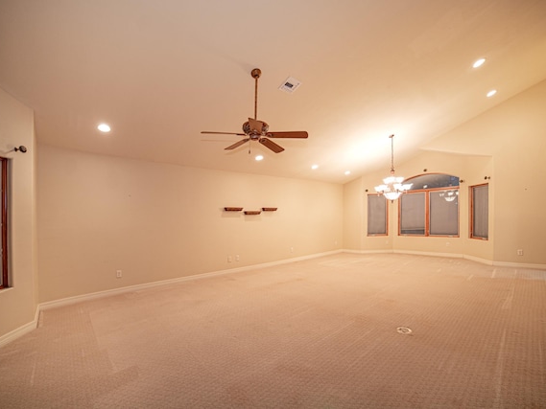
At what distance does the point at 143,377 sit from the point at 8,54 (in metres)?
3.29

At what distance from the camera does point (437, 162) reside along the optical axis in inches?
338

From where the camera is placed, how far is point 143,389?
2164 millimetres

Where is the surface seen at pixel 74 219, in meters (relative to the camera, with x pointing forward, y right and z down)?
(4.44, -3.40, 0.26)

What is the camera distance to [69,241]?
439 centimetres

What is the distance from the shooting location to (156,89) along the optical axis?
3.28 m

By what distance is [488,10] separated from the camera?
3.18 m

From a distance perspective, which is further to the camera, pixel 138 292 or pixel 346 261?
pixel 346 261

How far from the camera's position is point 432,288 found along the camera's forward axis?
4.96 metres

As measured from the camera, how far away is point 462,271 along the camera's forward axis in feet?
20.9

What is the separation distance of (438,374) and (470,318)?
174cm

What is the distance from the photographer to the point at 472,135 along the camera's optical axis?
7.20 meters

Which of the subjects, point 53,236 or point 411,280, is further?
point 411,280

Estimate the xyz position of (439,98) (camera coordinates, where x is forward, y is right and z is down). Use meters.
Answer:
(5.11, 3.37, -2.15)

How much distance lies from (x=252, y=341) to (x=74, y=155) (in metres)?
4.27

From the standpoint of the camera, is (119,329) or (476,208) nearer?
(119,329)

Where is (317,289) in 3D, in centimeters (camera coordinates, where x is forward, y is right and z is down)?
(504, 88, 169)

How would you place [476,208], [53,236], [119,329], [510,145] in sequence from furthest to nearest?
[476,208] > [510,145] > [53,236] > [119,329]

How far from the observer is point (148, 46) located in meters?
2.63

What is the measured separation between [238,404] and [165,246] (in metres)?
4.12

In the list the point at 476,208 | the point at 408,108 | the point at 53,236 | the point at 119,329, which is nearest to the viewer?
the point at 119,329

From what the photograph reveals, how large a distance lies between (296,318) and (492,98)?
7.10 metres

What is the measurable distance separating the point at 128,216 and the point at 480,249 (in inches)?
369
